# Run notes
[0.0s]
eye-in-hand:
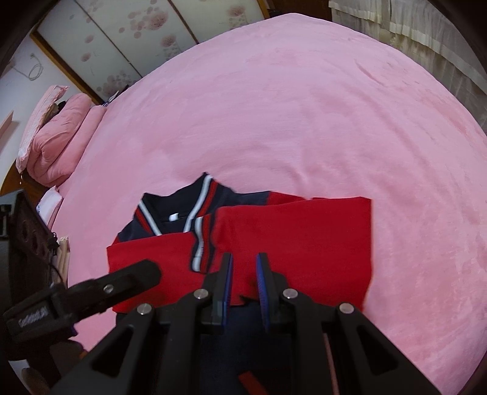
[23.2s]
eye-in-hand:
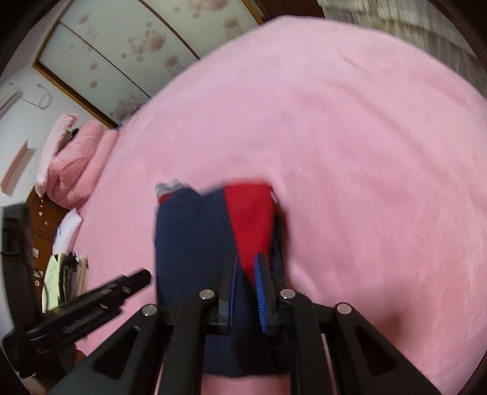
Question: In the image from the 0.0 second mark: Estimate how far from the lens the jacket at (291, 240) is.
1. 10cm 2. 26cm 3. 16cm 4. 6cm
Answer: 3. 16cm

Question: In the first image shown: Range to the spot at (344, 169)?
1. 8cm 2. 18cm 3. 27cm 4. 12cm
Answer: 2. 18cm

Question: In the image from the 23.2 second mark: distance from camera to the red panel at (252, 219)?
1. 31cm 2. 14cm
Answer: 2. 14cm

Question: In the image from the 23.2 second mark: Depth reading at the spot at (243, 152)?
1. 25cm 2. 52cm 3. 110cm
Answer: 1. 25cm

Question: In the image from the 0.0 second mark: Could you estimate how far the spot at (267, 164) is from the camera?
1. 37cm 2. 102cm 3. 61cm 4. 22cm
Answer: 4. 22cm

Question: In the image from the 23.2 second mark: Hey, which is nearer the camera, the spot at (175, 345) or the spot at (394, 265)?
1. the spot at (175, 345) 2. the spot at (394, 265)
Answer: 1. the spot at (175, 345)

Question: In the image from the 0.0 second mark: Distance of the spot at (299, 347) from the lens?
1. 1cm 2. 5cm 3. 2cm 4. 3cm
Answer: 2. 5cm

